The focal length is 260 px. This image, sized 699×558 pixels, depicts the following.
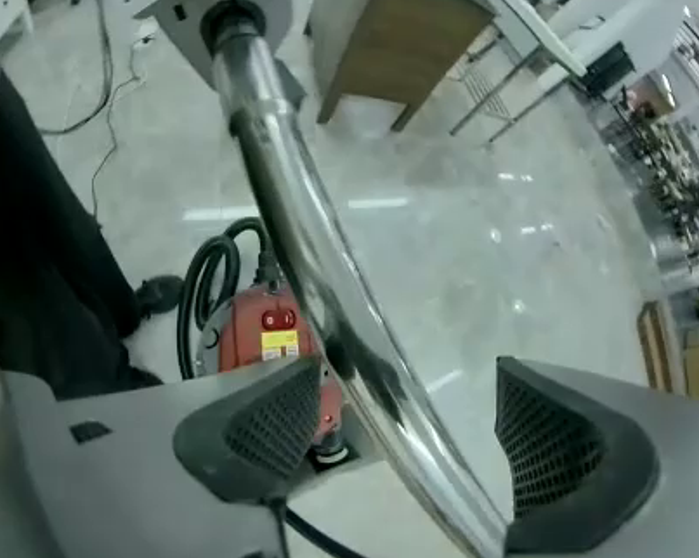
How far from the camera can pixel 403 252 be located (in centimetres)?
108.8

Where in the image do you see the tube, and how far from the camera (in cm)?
(306, 234), 12.1 cm

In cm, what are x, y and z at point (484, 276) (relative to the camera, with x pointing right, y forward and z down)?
(67.5, 121.3, 0.2)

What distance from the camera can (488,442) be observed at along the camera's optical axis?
1008mm

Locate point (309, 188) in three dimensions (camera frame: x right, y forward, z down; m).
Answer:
(-0.020, 0.125, -0.044)

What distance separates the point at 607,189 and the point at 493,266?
2808mm

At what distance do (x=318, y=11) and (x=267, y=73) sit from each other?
56.97 inches

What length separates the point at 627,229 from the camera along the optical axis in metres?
2.08

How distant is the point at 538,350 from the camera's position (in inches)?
48.38

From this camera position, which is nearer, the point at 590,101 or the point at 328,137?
the point at 328,137

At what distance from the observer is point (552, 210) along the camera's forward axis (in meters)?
1.62

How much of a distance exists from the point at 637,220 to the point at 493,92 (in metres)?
2.88

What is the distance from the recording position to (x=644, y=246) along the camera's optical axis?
1958 millimetres

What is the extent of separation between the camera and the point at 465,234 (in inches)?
48.42

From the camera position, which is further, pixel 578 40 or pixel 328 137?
pixel 578 40

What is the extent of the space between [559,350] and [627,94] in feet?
16.08

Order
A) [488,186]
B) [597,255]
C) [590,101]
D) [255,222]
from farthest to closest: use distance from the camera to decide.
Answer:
1. [590,101]
2. [597,255]
3. [488,186]
4. [255,222]

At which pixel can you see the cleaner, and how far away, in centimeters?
(259, 328), 45.9 centimeters

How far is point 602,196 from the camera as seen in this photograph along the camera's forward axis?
2.19 metres
